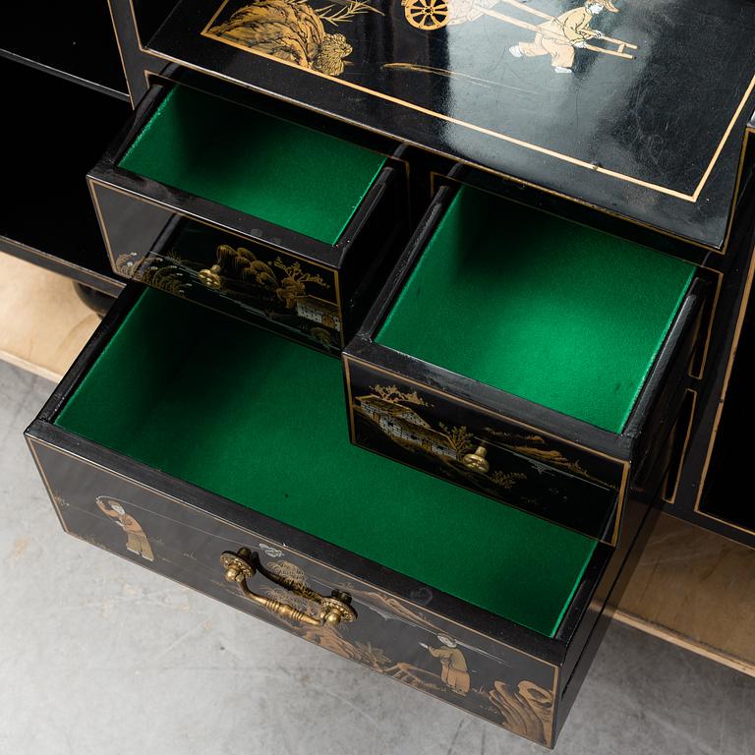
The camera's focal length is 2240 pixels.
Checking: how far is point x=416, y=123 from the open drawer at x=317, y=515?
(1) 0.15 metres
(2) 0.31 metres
(2)
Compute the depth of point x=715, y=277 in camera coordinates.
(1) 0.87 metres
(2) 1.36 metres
(2)
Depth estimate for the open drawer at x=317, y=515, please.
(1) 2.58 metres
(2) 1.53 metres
(2)
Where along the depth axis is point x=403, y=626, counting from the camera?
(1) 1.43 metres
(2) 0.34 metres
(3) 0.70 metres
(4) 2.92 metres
(1)
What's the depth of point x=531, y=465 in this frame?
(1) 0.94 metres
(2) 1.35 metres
(2)
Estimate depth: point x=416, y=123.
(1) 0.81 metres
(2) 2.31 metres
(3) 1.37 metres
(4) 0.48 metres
(3)
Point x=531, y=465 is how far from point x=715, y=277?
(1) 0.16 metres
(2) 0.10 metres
(1)
